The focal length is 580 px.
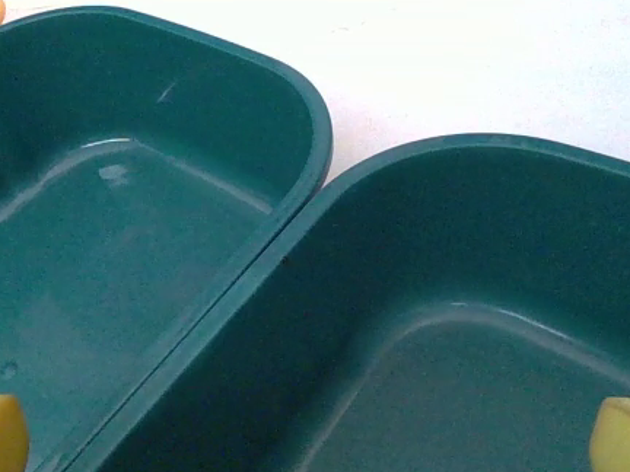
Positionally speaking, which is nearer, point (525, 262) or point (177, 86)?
point (525, 262)

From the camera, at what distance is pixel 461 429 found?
0.549 feet

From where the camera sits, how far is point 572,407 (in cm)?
16.8

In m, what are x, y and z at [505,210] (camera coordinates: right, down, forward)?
(0.054, -0.007, 0.163)

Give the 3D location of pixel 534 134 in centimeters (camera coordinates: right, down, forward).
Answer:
(9.4, -4.3, 24.5)

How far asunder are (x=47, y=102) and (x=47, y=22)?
34 millimetres

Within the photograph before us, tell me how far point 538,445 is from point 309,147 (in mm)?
107

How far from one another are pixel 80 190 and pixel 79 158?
19mm

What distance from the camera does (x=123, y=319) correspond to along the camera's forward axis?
8.05 inches

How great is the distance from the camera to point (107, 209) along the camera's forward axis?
0.24 m

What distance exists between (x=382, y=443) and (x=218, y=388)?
0.197 ft

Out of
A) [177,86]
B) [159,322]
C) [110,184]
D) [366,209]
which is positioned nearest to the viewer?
[366,209]

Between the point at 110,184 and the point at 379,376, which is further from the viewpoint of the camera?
the point at 110,184

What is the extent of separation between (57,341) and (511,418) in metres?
0.15

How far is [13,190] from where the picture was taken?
0.799 feet

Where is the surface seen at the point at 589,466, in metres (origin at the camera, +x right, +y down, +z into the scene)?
(0.074, 0.063, 0.157)

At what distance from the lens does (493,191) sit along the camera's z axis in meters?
0.16

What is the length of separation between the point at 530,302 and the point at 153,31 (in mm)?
164

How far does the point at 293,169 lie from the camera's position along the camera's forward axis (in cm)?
20.0

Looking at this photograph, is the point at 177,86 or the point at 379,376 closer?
the point at 379,376

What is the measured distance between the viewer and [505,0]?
12.39 inches

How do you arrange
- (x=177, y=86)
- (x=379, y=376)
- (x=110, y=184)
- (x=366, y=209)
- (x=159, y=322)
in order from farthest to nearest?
1. (x=110, y=184)
2. (x=177, y=86)
3. (x=159, y=322)
4. (x=379, y=376)
5. (x=366, y=209)

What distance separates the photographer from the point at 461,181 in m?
0.16
